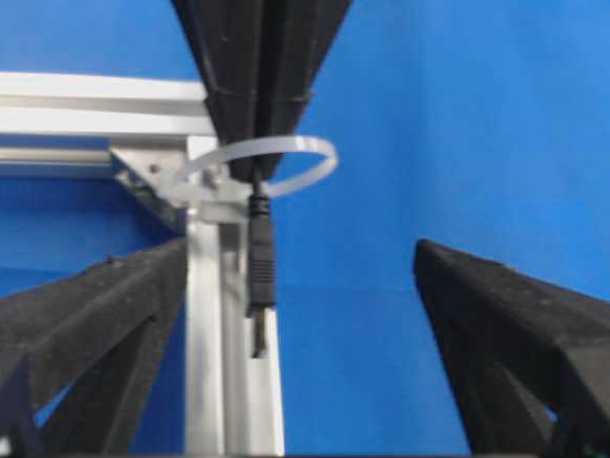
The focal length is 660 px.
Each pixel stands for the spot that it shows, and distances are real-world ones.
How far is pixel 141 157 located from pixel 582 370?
200mm

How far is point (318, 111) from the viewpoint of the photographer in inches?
12.23

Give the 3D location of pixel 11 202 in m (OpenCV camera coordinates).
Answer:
(-0.114, -0.010, 0.256)

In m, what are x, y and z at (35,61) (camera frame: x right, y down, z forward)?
(-0.121, -0.075, 0.295)

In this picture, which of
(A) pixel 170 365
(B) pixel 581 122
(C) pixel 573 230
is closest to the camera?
(A) pixel 170 365

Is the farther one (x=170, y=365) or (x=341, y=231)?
(x=341, y=231)

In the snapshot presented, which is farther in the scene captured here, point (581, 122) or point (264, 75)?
point (581, 122)

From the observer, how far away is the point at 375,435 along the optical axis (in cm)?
23.2

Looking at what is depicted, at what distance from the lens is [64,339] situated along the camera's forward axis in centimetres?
9.1

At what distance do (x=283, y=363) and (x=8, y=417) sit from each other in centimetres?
17.0

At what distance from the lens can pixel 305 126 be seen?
11.97 inches

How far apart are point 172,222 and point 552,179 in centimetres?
17.9

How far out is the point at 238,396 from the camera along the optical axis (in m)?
0.211

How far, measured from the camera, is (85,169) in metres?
0.261

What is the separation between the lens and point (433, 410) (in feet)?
0.790

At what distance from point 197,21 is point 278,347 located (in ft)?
0.393

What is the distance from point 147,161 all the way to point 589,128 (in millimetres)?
224

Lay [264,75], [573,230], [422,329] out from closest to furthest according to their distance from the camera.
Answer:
[264,75] → [422,329] → [573,230]

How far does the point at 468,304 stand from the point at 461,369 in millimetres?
18

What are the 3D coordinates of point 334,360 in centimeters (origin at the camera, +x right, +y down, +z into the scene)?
(1.1, 4.9, 24.5)

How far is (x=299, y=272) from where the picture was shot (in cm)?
26.2

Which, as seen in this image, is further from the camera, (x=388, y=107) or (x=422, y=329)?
(x=388, y=107)

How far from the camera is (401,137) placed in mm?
311
